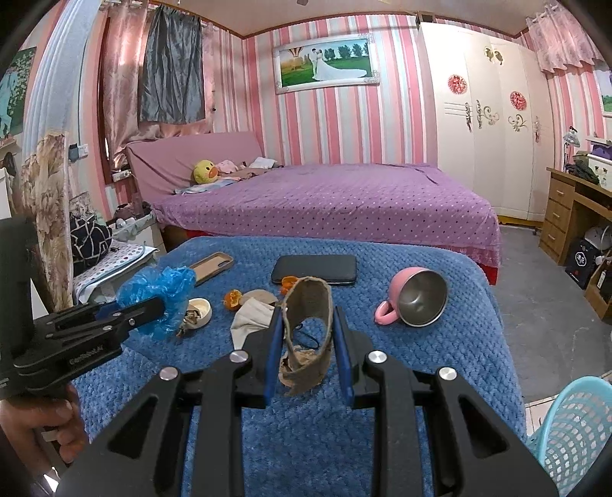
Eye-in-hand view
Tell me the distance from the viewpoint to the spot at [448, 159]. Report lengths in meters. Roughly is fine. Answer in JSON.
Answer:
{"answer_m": 1.86}
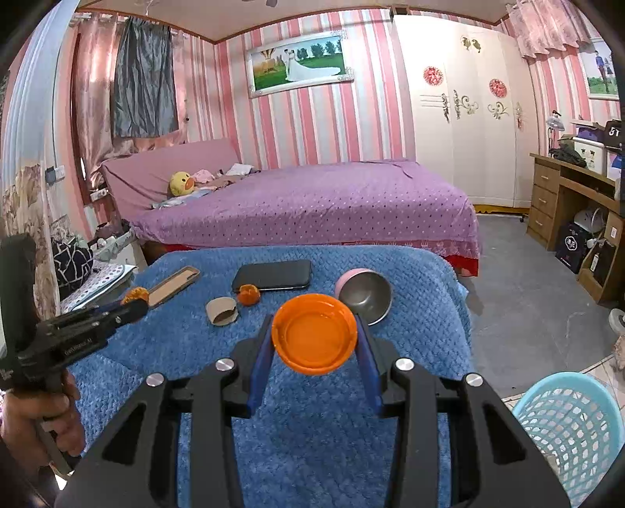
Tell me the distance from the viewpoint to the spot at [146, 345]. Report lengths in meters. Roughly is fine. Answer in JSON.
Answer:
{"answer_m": 0.32}
